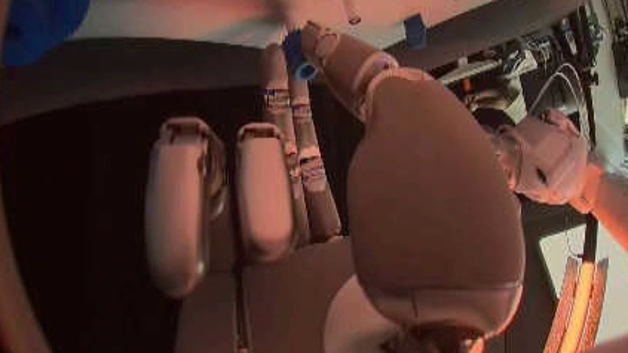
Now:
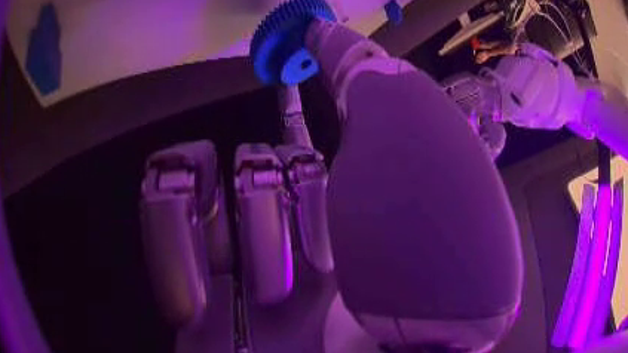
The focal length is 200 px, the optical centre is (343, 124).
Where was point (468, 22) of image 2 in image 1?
[465, 64]
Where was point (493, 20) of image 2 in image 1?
[489, 66]
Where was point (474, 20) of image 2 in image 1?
[471, 63]
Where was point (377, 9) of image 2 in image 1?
[395, 23]
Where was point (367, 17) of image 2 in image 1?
[381, 28]
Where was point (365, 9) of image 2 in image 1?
[382, 17]
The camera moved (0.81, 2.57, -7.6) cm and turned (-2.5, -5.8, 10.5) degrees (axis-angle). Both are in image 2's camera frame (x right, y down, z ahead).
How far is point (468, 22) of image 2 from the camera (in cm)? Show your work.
Same point in image 1: (465, 64)
Lens distortion: too large to triangulate
Estimated depth ≈ 129.7 cm
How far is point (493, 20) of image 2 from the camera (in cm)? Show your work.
Same point in image 1: (489, 66)
Lens distortion: too large to triangulate
Estimated depth ≈ 114.8 cm
